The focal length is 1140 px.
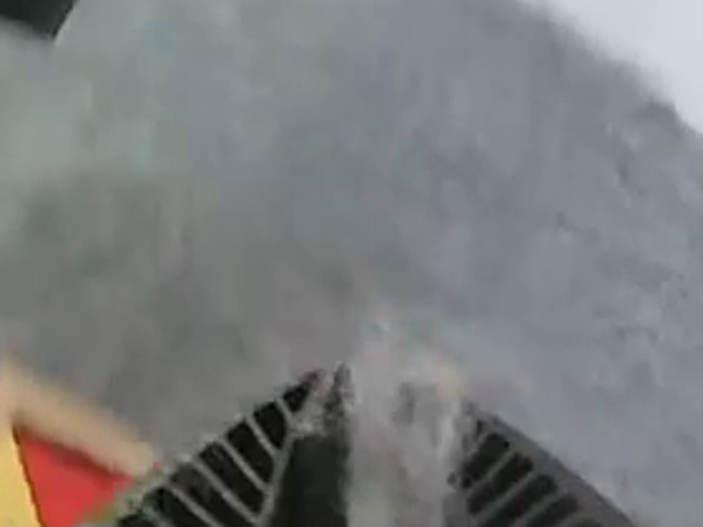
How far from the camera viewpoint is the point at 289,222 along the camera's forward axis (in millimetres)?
339

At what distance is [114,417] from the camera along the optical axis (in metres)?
0.285

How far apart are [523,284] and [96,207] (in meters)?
0.127

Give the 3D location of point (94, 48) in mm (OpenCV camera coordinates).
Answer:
(-81, -68, 364)

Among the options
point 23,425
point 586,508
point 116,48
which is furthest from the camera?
point 116,48

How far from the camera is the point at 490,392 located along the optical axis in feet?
1.036

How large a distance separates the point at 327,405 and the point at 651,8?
39.2 cm

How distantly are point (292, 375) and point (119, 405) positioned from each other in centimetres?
4.5

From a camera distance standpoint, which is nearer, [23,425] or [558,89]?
[23,425]

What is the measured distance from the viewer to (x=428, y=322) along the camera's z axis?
0.326 metres

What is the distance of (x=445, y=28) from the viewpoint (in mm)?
410

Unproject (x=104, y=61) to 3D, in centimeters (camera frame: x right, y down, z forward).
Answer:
(-7.8, -6.4, 36.2)

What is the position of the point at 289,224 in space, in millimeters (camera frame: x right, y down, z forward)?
(-18, -12, 338)

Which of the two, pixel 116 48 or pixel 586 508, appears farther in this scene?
pixel 116 48

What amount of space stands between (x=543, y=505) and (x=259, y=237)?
0.233 m

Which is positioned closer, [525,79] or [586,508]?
[586,508]

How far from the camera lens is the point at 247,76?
14.66 inches

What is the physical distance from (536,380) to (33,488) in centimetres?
13.6

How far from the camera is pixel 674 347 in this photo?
0.342m

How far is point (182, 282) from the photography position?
316 mm

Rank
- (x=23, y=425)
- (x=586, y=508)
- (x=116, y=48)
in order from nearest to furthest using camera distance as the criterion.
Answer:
(x=586, y=508)
(x=23, y=425)
(x=116, y=48)

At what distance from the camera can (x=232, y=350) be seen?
1.003 feet

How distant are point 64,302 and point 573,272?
5.94 inches
